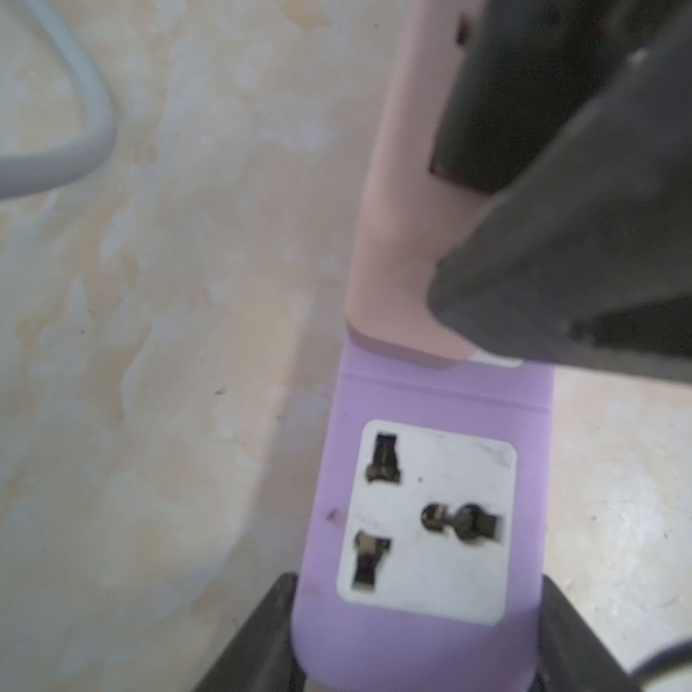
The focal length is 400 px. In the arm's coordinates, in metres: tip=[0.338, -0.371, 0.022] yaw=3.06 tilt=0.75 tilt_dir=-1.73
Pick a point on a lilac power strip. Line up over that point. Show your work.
Lilac power strip: pixel (362, 649)
Going straight down, the gripper lands at: (394, 570)
Gap right in the image ≈ -0.007 m
Gap up in the image ≈ -0.007 m
Image right, in the arm's axes = (cos(yaw), sin(yaw)) = (cos(3.06), sin(3.06)) = (-0.997, 0.082)
Image up, in the arm's axes = (-sin(yaw), cos(yaw)) = (-0.082, -0.997)
Move = gap right × image right + gap up × image up = -0.007 × (-0.997, 0.082) + (-0.007) × (-0.082, -0.997) = (0.008, 0.006) m
New position = tip + move = (0.338, -0.371) + (0.008, 0.006) = (0.346, -0.365) m
Length of the move = √(0.008² + 0.006²) = 0.010 m
Lined up before the move (within 0.02 m)? 0.010 < 0.02, so yes
